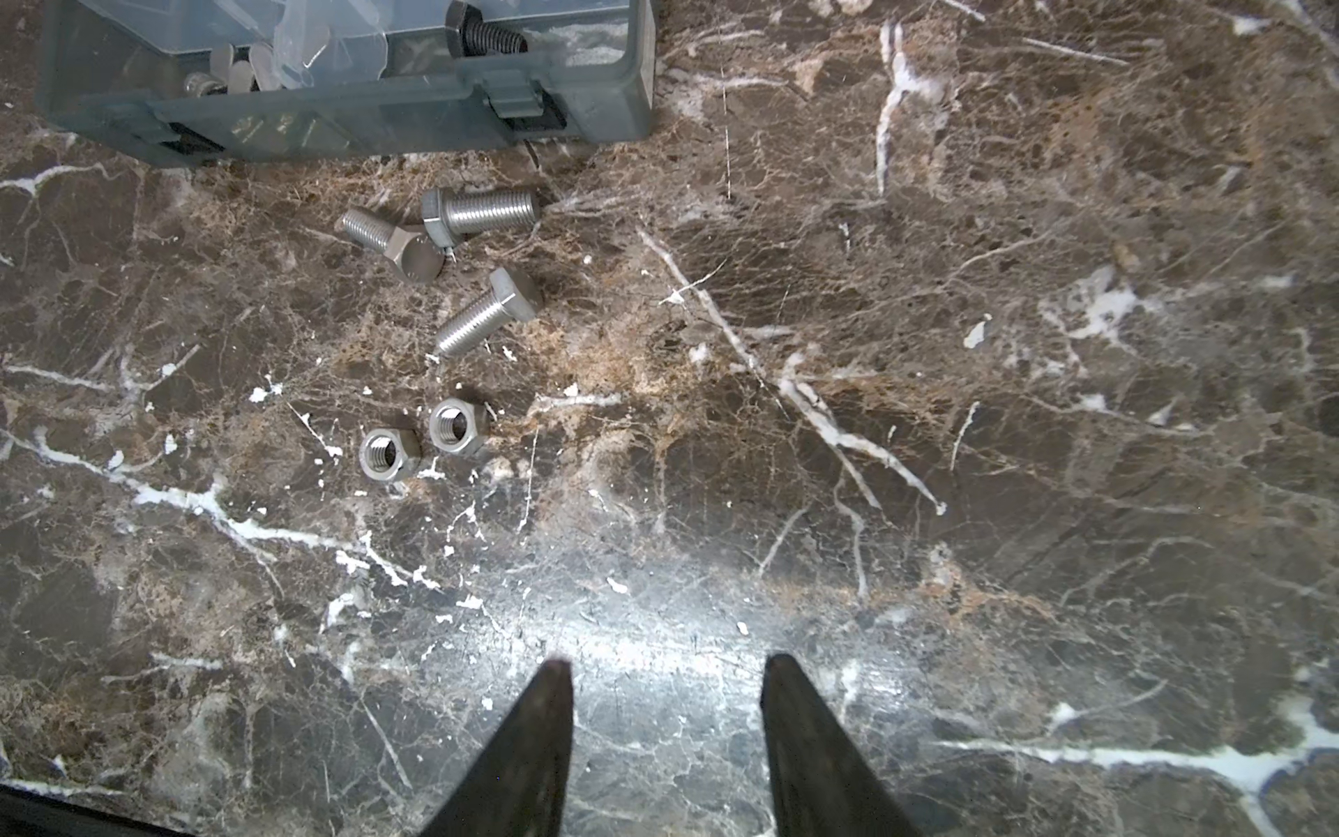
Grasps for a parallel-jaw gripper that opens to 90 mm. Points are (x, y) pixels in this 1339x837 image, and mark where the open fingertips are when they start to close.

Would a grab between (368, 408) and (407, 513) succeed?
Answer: Yes

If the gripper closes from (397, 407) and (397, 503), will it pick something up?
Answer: Yes

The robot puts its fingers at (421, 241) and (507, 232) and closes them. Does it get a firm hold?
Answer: No

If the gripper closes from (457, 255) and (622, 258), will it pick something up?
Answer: No

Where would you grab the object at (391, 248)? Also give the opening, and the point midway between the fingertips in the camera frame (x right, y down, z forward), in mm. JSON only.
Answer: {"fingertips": [[417, 210], [576, 209]], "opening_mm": 84, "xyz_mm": [-83, -92, 227]}

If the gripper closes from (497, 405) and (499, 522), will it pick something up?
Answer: No

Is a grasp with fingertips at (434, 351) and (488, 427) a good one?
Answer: No

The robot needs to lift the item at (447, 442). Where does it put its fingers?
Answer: [[462, 479], [469, 378]]

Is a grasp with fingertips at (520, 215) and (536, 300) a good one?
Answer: No

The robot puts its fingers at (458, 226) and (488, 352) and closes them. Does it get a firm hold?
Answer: No

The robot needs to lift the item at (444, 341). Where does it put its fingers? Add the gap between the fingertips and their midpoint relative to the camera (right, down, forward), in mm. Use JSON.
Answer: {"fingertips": [[481, 280], [504, 359]], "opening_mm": 38, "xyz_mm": [-83, -42, 224]}

